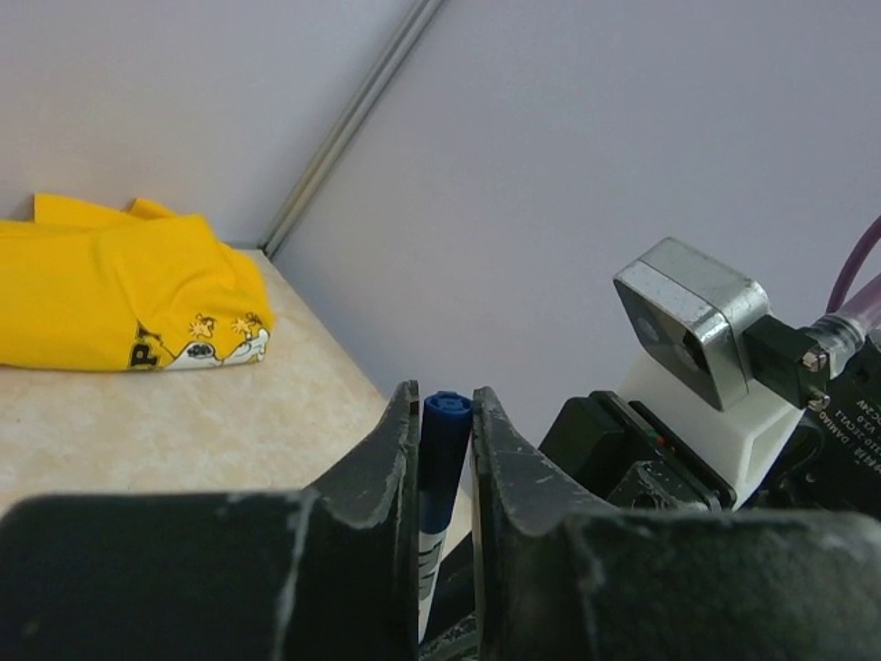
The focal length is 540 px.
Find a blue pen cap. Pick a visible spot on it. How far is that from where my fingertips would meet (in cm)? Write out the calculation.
Where the fingertips would meet: pixel (451, 400), depth: about 14.9 cm
Blue pen cap: pixel (445, 412), depth: about 12.8 cm
Forward = object depth - fingertip depth = 12.8 - 14.9 = -2.1 cm
Right of the fingertips: about -0.2 cm
Down from the fingertips: about 0.0 cm
Distance = sqrt(forward^2 + right^2 + down^2) = sqrt((-2.1)^2 + (-0.2)^2 + 0.0^2) = 2.1 cm
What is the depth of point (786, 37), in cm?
62.3
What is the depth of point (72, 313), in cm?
51.7
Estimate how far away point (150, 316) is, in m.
0.58
